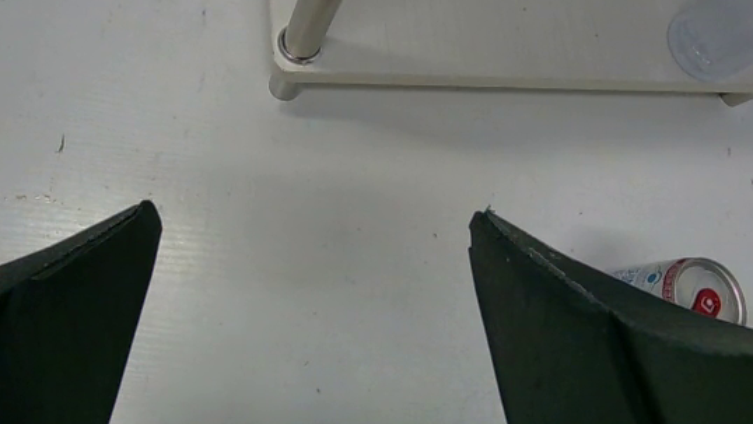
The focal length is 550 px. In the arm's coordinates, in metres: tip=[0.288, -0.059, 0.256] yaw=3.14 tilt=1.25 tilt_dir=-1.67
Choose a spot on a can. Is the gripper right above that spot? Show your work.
Can: pixel (697, 284)
Going straight down, the gripper lands at: (227, 301)
Gap right in the picture: about 0.254 m
Gap up in the picture: about 0.005 m
Picture right, in the arm's axes = (cos(yaw), sin(yaw)) = (cos(3.14), sin(3.14)) = (-1.000, 0.002)
Picture up, in the arm's axes = (-sin(yaw), cos(yaw)) = (-0.002, -1.000)
Move = gap right * picture right + gap up * picture up = 0.254 * (-1.000, 0.002) + 0.005 * (-0.002, -1.000) = (-0.254, -0.004) m
New position = tip + move = (0.288, -0.059) + (-0.254, -0.004) = (0.034, -0.063) m
Length of the move = sqrt((-0.254)^2 + (-0.004)^2) = 0.254 m
Lined up (within 0.02 m)? 0.254 >= 0.02, so no
